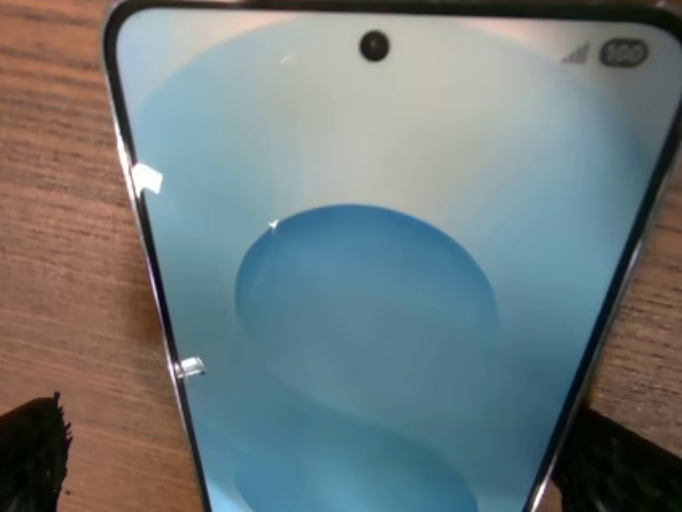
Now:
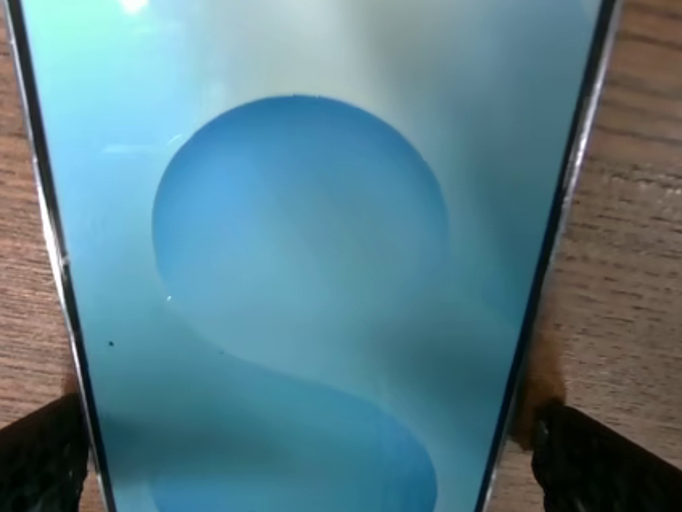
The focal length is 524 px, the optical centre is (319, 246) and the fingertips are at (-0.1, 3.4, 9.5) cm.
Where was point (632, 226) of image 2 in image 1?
out of view
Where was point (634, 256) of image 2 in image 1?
out of view
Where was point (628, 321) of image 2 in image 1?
[674, 392]
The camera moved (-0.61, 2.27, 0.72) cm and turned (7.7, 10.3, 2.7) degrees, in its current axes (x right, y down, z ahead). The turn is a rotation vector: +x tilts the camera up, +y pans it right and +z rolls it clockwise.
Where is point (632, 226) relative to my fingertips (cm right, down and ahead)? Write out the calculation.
In image 1: out of view, so can't triangulate
Depth by eye ≈ 8.1 cm
Right of the camera = (x − centre x) × depth ÷ focal length = (632 − 319) × 8.1 ÷ 524 = 4.8 cm
Down from the camera = (y − centre y) × depth ÷ focal length = (226 − 246) × 8.1 ÷ 524 = -0.3 cm
Offset = (right, down, depth) − fingertips = (4.8, -0.3, 8.1) − (-0.1, 3.4, 9.5) = (4.9, -3.7, -1.4) cm
If I closed now, would that point be between the fingertips? no
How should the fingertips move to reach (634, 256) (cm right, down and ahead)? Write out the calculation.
In image 1: out of view, so can't triangulate
Depth by eye ≈ 8.3 cm
Right of the camera = (x − centre x) × depth ÷ focal length = (634 − 319) × 8.3 ÷ 524 = 5.0 cm
Down from the camera = (y − centre y) × depth ÷ focal length = (256 − 246) × 8.3 ÷ 524 = 0.2 cm
Offset = (right, down, depth) − fingertips = (5.0, 0.2, 8.3) − (-0.1, 3.4, 9.5) = (5.1, -3.2, -1.2) cm
If I closed now, would that point be between the fingertips? no
